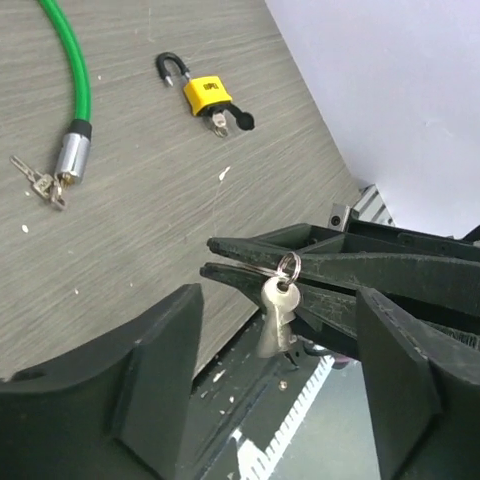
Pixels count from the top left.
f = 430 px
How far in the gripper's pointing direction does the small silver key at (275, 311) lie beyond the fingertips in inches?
0.5

